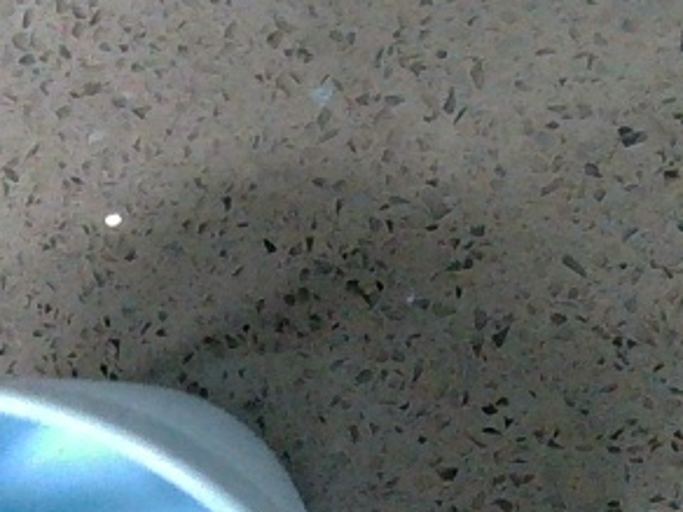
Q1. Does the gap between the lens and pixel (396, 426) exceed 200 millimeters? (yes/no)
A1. no

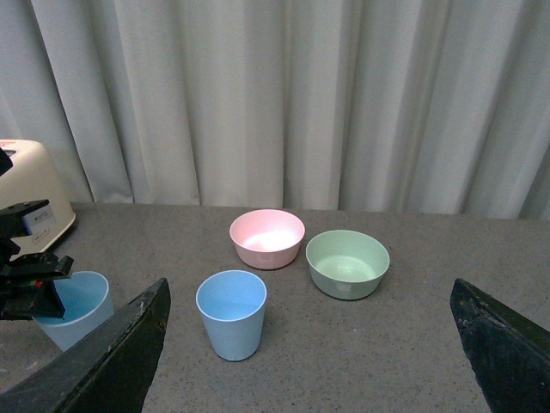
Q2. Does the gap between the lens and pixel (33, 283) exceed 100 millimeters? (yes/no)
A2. yes

